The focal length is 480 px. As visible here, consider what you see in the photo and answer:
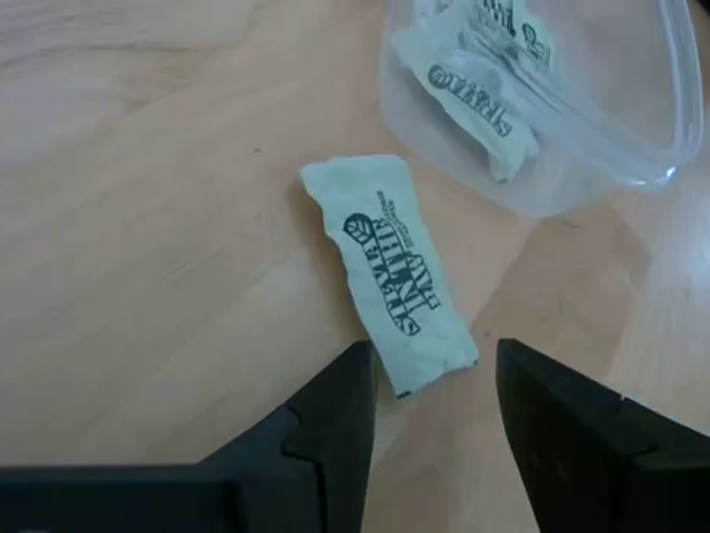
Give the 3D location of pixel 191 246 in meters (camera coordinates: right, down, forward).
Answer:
(-0.033, -0.004, 0.100)

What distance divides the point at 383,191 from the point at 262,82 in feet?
0.134

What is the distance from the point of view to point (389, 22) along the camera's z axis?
148mm

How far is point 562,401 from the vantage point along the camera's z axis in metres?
0.072

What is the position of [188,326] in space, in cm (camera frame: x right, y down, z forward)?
(-3.2, 1.2, 9.4)

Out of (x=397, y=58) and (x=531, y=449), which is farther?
(x=397, y=58)

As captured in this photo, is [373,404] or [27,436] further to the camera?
[373,404]

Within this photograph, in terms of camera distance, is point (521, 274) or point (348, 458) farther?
point (521, 274)

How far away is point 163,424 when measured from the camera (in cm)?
8.7

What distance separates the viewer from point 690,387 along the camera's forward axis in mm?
158

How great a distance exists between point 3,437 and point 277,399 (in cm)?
4.4

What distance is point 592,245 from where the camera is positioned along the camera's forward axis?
0.160 metres

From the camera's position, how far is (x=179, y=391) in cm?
9.0

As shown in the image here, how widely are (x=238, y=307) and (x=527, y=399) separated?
0.059 metres

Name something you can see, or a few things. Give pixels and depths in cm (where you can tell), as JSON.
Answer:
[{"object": "bowl", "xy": [559, 89]}, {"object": "sachet", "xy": [391, 274], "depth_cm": 11.3}]

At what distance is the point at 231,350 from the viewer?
9.6 cm

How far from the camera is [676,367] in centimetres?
15.9

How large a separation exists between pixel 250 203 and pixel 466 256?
0.060 m
